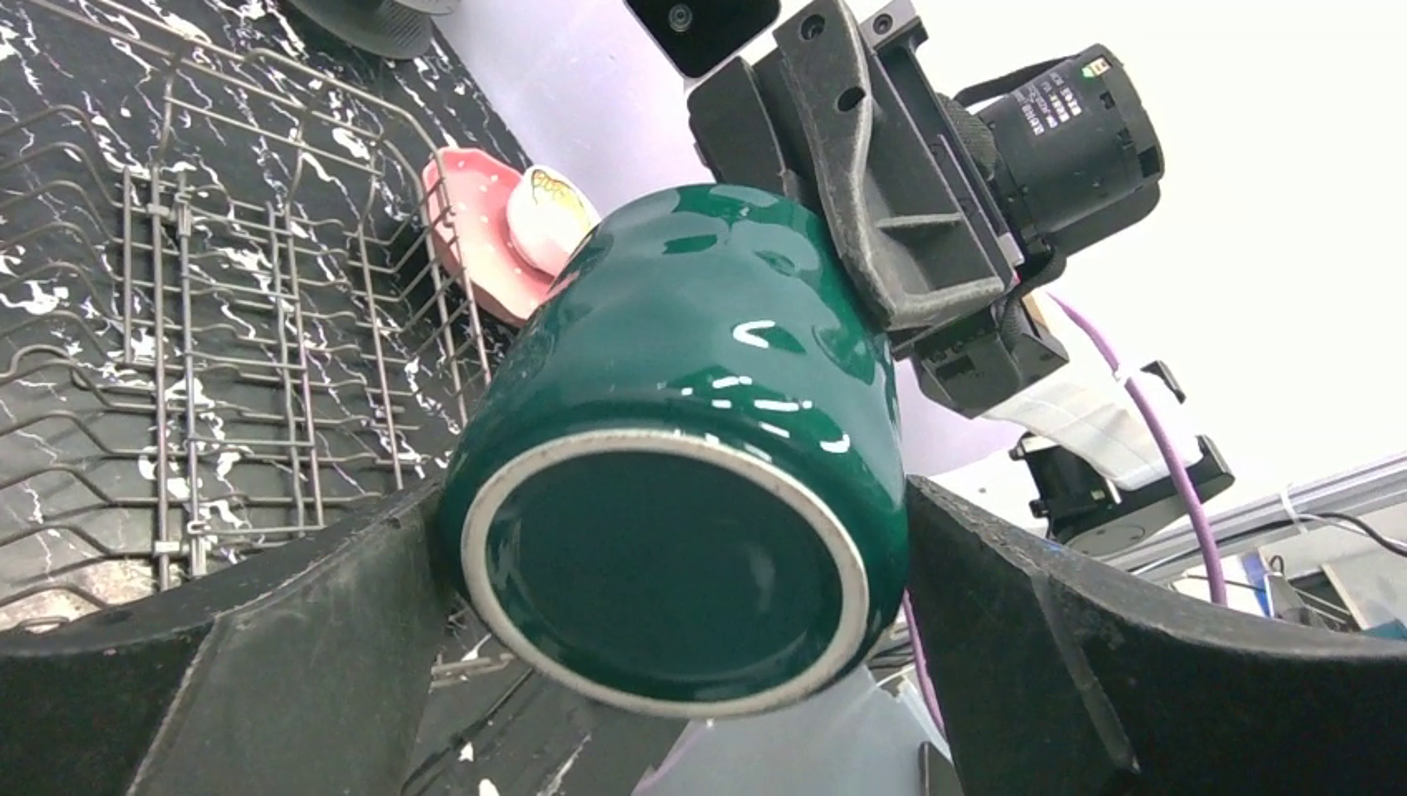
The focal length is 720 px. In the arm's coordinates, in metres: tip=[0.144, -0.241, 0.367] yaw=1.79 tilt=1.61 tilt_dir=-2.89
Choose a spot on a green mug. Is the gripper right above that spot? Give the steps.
Green mug: pixel (676, 531)
Going straight down, the gripper lands at: (679, 490)
Gap right in the image ≈ -0.021 m
Gap up in the image ≈ -0.028 m
Image right, in the arm's axes = (cos(yaw), sin(yaw)) = (cos(1.79), sin(1.79)) = (-0.217, 0.976)
Image up, in the arm's axes = (-sin(yaw), cos(yaw)) = (-0.976, -0.217)
Move = gap right × image right + gap up × image up = -0.021 × (-0.217, 0.976) + (-0.028) × (-0.976, -0.217) = (0.032, -0.014) m
Goal = tip + move = (0.144, -0.241) + (0.032, -0.014) = (0.176, -0.255) m
Distance to move = √(0.032² + (-0.014)²) = 0.035 m
Lined up (within 0.02 m)? 0.035 ≥ 0.02, so no
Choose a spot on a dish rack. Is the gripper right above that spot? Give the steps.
Dish rack: pixel (251, 349)
Going straight down, the gripper lands at: (679, 490)
Gap right in the image ≈ -0.057 m
Gap up in the image ≈ 0.264 m
Image right, in the arm's axes = (cos(yaw), sin(yaw)) = (cos(1.79), sin(1.79)) = (-0.217, 0.976)
Image up, in the arm's axes = (-sin(yaw), cos(yaw)) = (-0.976, -0.217)
Move = gap right × image right + gap up × image up = -0.057 × (-0.217, 0.976) + 0.264 × (-0.976, -0.217) = (-0.245, -0.113) m
Goal = tip + move = (0.144, -0.241) + (-0.245, -0.113) = (-0.101, -0.354) m
Distance to move = √((-0.245)² + (-0.113)²) = 0.270 m
Lined up (within 0.02 m)? 0.270 ≥ 0.02, so no
